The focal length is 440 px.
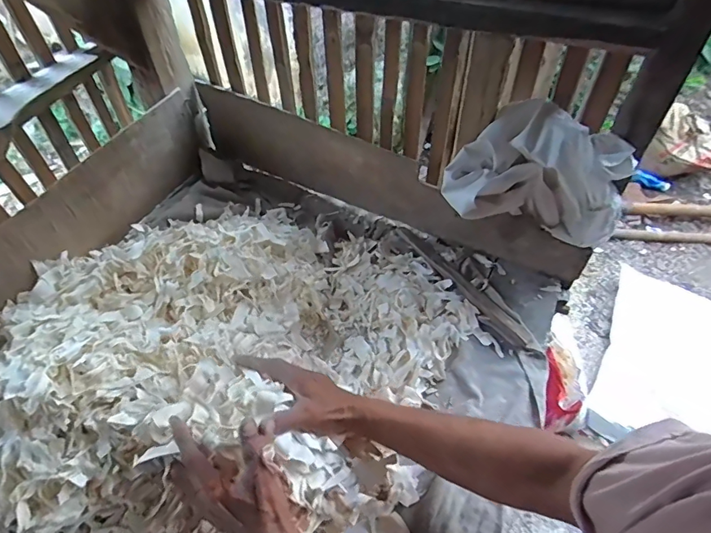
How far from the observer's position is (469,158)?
0.64 meters

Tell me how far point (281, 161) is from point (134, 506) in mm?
642

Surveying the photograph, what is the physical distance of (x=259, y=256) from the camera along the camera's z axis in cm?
73.3

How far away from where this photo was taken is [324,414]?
0.49 m

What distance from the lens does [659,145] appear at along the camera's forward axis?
168.8 centimetres

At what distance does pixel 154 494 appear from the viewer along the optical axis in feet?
1.69

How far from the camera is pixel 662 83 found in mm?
492

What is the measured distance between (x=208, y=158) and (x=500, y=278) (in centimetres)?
62.5

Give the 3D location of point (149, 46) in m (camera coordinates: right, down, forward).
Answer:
(-0.370, -0.395, 0.791)

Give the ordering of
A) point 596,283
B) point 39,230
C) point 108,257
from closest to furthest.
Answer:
point 108,257 < point 39,230 < point 596,283

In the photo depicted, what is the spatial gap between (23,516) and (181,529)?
0.17m

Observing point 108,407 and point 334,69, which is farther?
point 334,69

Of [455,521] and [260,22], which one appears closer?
[455,521]

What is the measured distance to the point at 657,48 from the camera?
44.2 centimetres

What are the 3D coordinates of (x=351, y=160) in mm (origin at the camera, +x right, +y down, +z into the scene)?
(-7, -185, 769)

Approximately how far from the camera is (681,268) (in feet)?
5.17

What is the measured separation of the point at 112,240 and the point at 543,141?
2.479 feet

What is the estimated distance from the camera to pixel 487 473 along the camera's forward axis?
1.450ft

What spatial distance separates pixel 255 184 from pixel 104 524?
0.63 meters

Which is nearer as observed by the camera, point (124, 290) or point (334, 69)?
point (124, 290)

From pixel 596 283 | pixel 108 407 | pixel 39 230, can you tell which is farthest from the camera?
pixel 596 283

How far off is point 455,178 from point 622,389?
3.517ft

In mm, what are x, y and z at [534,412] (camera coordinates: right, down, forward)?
(238, 194, 586)
